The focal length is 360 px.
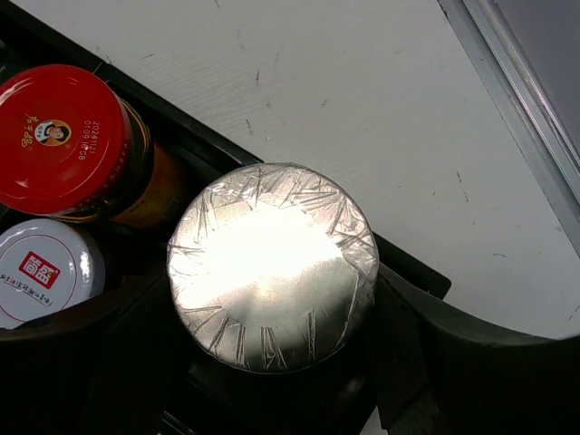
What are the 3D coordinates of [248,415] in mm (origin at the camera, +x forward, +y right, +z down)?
(254, -30, 139)

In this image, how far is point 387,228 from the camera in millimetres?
270

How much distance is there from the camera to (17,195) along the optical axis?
0.142 m

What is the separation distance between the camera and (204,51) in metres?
0.300

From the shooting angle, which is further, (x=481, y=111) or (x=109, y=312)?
(x=481, y=111)

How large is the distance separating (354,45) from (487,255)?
7.77 inches

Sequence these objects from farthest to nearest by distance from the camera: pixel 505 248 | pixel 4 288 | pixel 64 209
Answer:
pixel 505 248
pixel 4 288
pixel 64 209

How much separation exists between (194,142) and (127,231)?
70 millimetres

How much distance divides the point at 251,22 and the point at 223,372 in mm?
286

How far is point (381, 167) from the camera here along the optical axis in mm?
277

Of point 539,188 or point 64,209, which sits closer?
point 64,209

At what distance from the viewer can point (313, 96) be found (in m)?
0.288

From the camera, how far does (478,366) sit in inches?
2.17

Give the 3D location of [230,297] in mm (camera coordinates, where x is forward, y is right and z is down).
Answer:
(113, -19, 24)

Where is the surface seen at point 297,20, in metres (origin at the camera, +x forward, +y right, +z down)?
(0.299, 0.006, -0.172)

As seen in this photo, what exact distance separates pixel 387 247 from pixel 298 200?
91 millimetres

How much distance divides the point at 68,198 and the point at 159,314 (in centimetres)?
7.1

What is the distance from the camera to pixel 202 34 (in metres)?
0.302

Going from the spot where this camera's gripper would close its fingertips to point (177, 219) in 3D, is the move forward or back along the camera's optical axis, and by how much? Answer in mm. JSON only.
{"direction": "forward", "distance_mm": 90}

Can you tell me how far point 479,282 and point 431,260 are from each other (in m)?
0.038

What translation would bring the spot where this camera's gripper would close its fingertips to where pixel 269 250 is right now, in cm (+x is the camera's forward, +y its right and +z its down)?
(-3.5, 0.0, -0.8)

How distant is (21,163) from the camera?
14.4 centimetres

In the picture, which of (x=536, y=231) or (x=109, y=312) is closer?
(x=109, y=312)

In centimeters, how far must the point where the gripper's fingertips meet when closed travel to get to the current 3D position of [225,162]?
8.5

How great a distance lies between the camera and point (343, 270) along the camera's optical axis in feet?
0.368

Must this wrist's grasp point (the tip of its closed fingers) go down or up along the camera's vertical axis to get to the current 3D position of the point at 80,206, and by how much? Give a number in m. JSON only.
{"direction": "up", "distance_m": 0.024}

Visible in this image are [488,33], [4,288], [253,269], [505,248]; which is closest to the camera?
[253,269]
